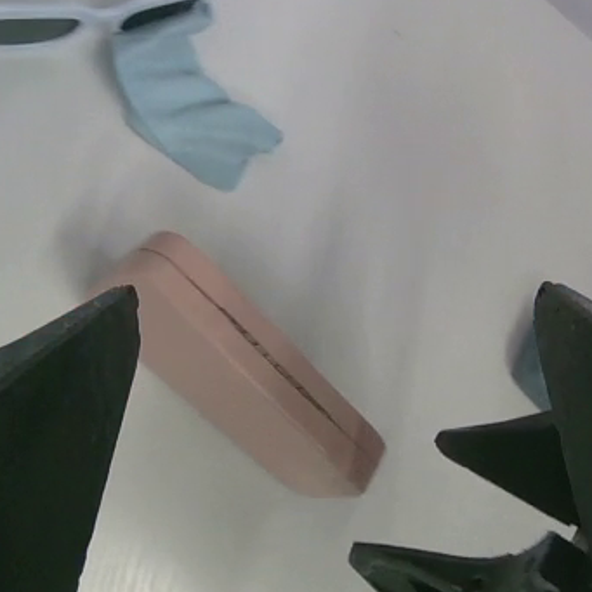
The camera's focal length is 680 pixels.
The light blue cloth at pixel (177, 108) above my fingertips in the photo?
Yes.

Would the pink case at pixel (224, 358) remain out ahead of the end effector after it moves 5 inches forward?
No.

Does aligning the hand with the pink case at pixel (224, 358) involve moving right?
No.

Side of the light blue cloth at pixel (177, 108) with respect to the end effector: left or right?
To bring the tool in line with the light blue cloth at pixel (177, 108), nudge it left.

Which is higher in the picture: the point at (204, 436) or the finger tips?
The finger tips are higher in the picture.

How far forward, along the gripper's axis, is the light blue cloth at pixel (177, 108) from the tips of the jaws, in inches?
To be level with the light blue cloth at pixel (177, 108), the gripper must still advance 8.7 inches.

